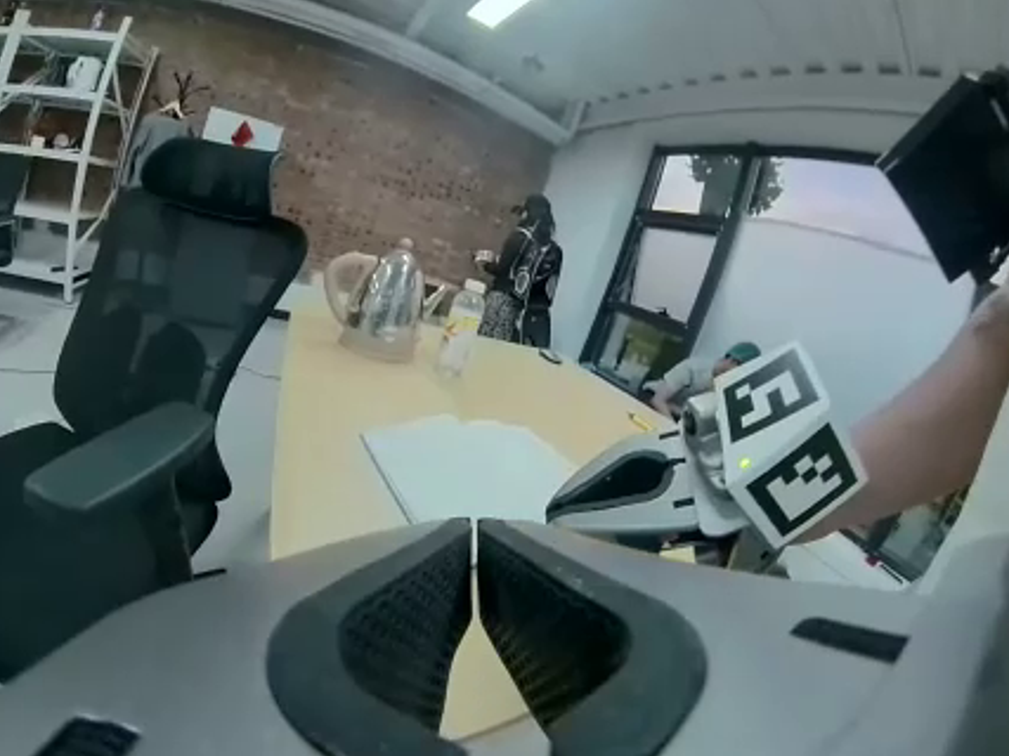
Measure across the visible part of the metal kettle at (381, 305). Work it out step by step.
Actual size ~ 17.4 cm
Opposite edges: (339, 316), (423, 295)
Size in the image = sqrt((423 - 339)**2 + (316 - 295)**2) = 87 px
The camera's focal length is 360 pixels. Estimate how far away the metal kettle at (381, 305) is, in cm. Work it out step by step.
Distance = focal length * actual size / size in the image = 360 * 17.4 / 87 = 72.0 cm
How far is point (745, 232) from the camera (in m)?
2.12
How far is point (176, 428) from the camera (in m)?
0.33
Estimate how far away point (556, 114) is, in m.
3.34
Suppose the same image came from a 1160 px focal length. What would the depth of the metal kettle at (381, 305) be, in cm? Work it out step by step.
Distance = focal length * actual size / size in the image = 1160 * 17.4 / 87 = 232.0 cm
